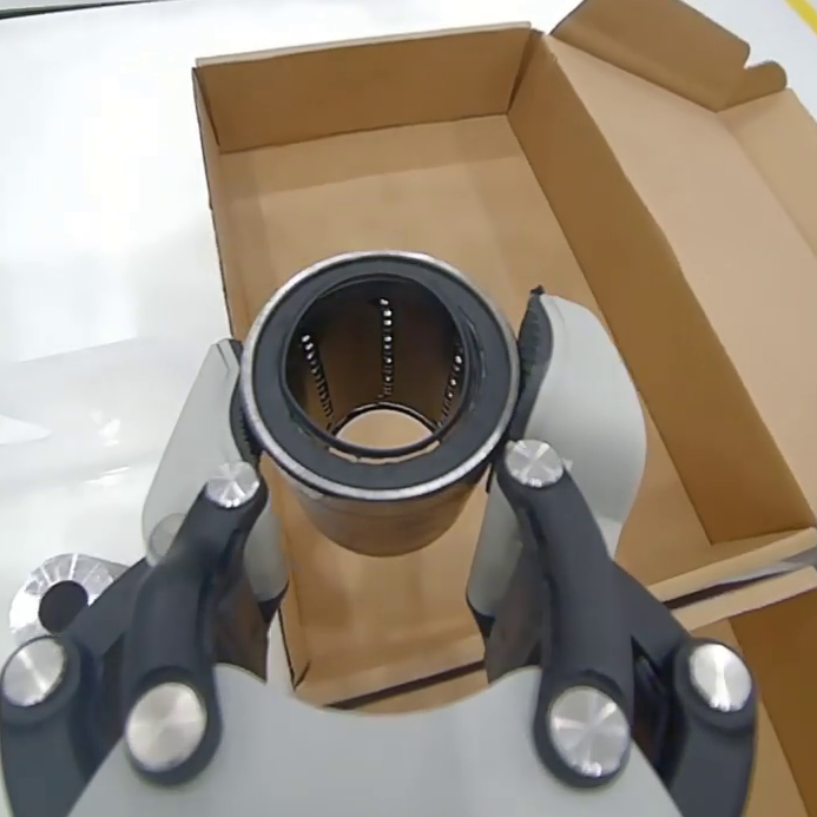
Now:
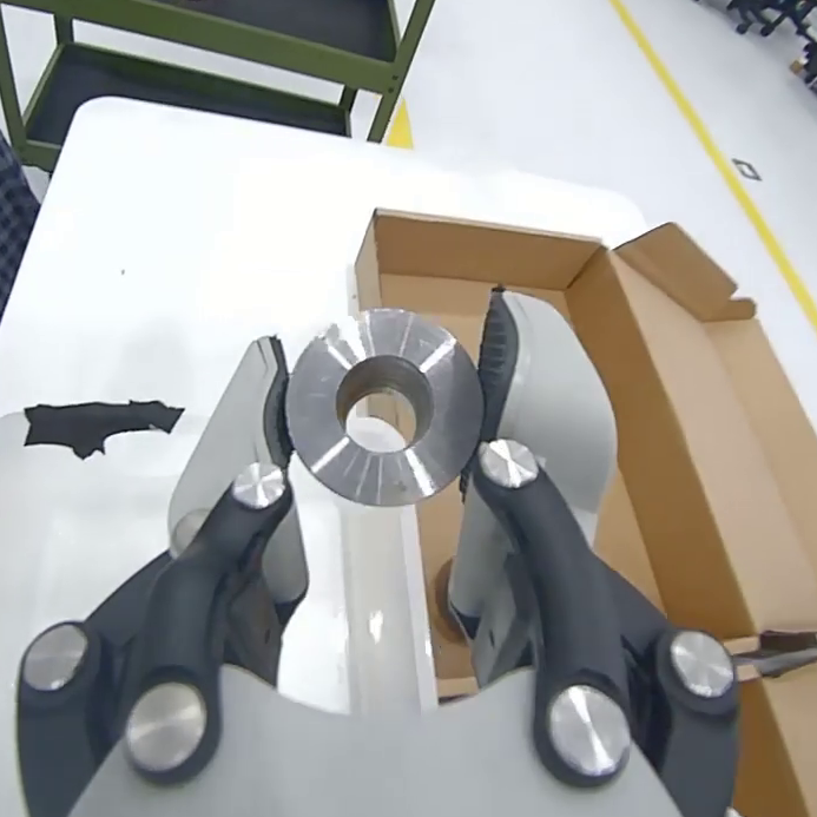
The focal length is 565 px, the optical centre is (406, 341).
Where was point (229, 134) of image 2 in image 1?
[51, 32]
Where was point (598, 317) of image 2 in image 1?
[549, 131]
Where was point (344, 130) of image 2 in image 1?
hidden
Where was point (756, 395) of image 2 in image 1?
[798, 189]
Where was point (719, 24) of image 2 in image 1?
out of view
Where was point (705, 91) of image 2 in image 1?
out of view
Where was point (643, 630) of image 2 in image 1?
on the gripper
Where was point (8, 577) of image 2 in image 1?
out of view
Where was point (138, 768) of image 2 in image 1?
on the gripper
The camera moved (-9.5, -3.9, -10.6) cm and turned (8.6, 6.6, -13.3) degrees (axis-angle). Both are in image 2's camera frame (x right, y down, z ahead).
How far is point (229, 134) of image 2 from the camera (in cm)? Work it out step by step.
Match in image 1: (51, 32)
Lens distortion: too large to triangulate
Depth by eye: about 52.1 cm
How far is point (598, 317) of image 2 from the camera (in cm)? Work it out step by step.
Match in image 1: (549, 131)
Lens distortion: small
With the camera's turn undone = (549, 131) rotated by (-8.6, -6.6, 13.3) degrees = (510, 255)
Parallax in x = 510 - 598 = -88 px
Pixels from centre = 510 - 406 = 104 px
Depth = (focal length * move right - pixels from centre * move ahead) / parallax = (565 * (-9.5) - 104 * (-10.6)) / (-88) = (-5367.5 - (-1102.4)) / (-88) = -4265.1 / (-88) = 48.5 cm
